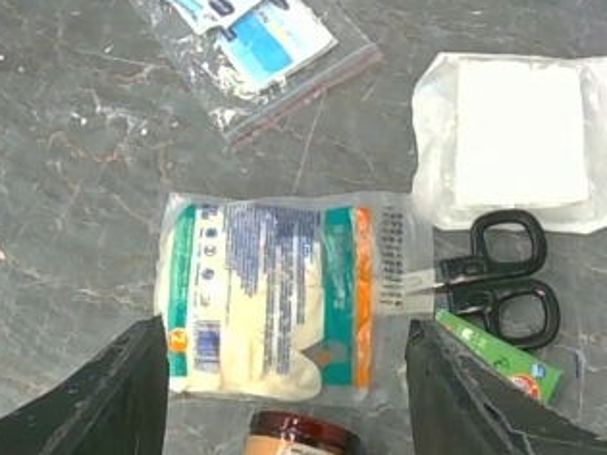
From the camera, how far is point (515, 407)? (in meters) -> Depth: 0.100 m.
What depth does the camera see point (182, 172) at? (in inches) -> 15.9 in.
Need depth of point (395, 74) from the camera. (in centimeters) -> 42.5 cm from the camera.
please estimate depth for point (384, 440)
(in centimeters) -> It's roughly 35.4 cm from the lens.
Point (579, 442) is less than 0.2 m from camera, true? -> yes
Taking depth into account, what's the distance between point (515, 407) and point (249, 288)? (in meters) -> 0.269 m or so.
